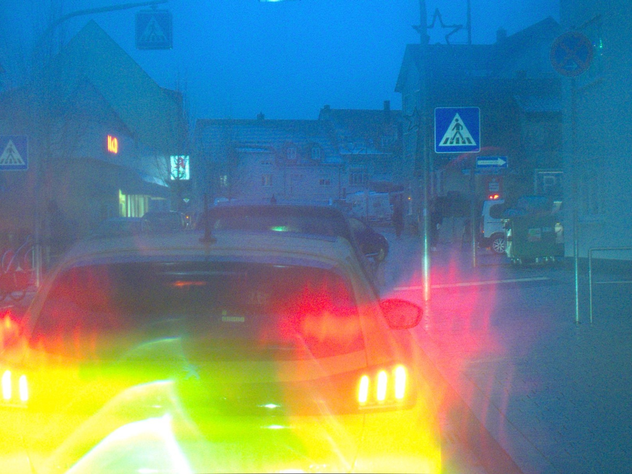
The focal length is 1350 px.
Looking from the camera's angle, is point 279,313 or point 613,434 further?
point 613,434

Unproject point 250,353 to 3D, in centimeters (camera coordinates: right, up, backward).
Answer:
(-21, -37, -434)

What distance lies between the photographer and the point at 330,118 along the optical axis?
2225 cm

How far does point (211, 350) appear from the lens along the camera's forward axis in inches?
173

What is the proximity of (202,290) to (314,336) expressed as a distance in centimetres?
49

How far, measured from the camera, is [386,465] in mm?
4333

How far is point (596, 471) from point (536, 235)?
25.6 metres

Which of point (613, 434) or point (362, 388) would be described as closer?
point (362, 388)

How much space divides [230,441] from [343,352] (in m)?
0.47

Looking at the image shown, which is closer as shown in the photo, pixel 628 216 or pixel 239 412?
pixel 239 412

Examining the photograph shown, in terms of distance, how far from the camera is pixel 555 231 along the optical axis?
33.2 meters

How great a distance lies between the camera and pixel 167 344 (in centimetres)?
440

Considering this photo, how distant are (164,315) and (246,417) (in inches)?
23.1

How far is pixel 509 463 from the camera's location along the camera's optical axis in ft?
26.8

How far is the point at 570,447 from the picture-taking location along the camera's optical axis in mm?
8633

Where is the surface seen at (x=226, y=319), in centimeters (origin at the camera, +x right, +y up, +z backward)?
(-31, -28, -470)

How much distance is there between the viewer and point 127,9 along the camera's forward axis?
28517mm

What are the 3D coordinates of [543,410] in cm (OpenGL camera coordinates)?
(171, -129, -1017)

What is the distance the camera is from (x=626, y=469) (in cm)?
784

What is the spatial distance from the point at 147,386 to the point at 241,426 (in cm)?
32

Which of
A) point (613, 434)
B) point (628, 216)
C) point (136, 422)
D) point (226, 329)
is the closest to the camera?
point (136, 422)

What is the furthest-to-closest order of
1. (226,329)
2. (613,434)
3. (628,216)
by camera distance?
(628,216) → (613,434) → (226,329)

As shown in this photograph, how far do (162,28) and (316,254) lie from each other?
2382cm
